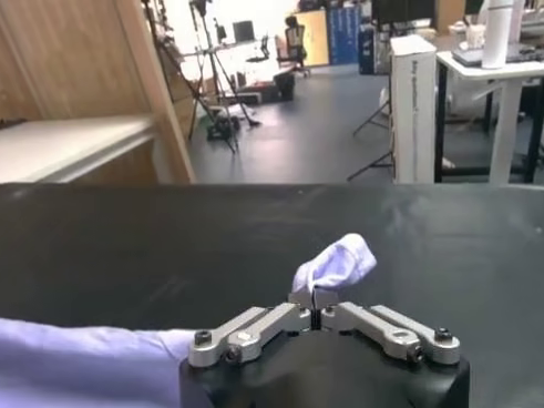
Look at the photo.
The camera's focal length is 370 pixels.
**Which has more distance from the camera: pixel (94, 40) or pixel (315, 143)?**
pixel (315, 143)

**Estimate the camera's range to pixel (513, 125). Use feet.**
4 feet

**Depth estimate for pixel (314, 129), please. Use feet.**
12 feet

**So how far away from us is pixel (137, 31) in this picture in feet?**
4 feet

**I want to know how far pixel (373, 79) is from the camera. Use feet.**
18 feet

